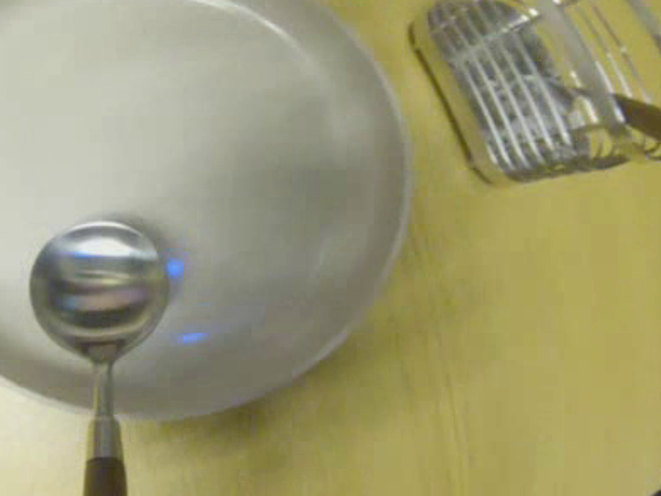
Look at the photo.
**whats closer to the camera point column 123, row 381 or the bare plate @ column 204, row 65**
point column 123, row 381

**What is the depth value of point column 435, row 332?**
approx. 24.5 centimeters

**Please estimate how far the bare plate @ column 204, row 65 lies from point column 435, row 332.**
approx. 16.0 centimeters

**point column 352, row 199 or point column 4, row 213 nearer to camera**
point column 4, row 213

